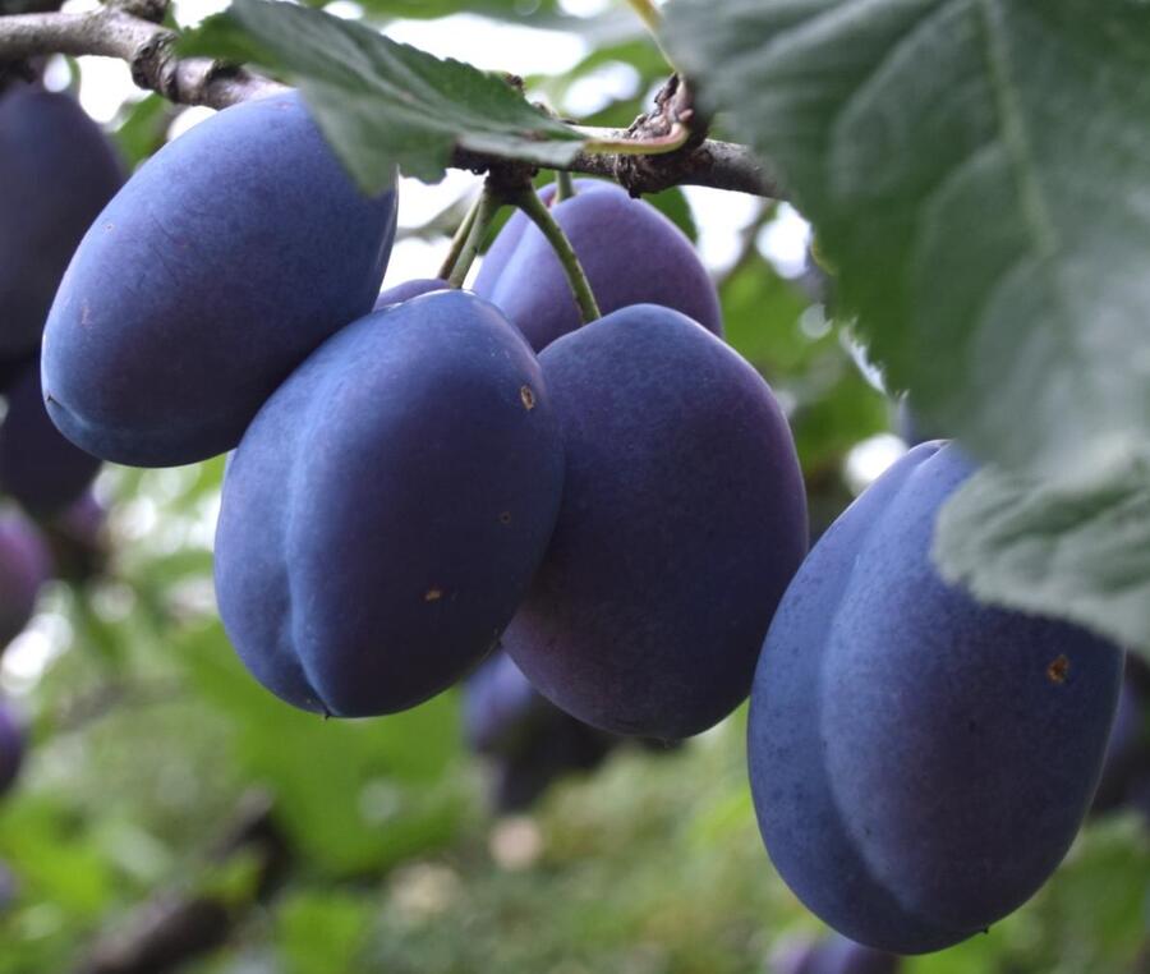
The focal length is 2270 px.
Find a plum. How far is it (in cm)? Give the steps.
Pixel: (920, 730)
Edge pixels: (901, 462), (935, 949)
Size in the image = √((935 − 901)² + (949 − 462)²) = 488 px
Actual size ≈ 4.7 cm
Depth = focal length × actual size ÷ size in the image = 2270 × 4.7 ÷ 488 = 21.9 cm
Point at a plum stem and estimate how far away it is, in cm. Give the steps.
Pixel: (560, 251)
Edge pixels: (523, 188), (598, 317)
Size in the image = √((598 − 523)² + (317 − 188)²) = 149 px
Actual size ≈ 1.6 cm
Depth = focal length × actual size ÷ size in the image = 2270 × 1.6 ÷ 149 = 24.4 cm
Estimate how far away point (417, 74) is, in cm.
22.0
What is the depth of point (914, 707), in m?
0.216
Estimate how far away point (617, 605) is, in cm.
23.4
